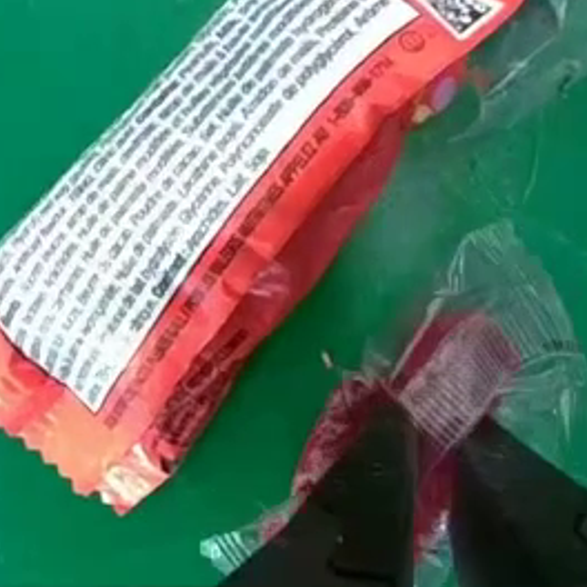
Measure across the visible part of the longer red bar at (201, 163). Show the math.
Actual span ≈ 3.2 cm
Edges: (129, 109), (332, 262)
Apparent span = √((332 - 129)² + (262 - 109)²) = 254 px
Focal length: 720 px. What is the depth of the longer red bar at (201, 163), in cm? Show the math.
Depth = focal length × actual span / apparent span = 720 × 3.2 / 254 = 9.1 cm
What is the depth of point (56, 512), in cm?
10.5
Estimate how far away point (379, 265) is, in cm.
10.7
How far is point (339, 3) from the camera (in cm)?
8.4
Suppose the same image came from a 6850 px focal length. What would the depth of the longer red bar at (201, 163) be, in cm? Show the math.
Depth = focal length × actual span / apparent span = 6850 × 3.2 / 254 = 86.3 cm
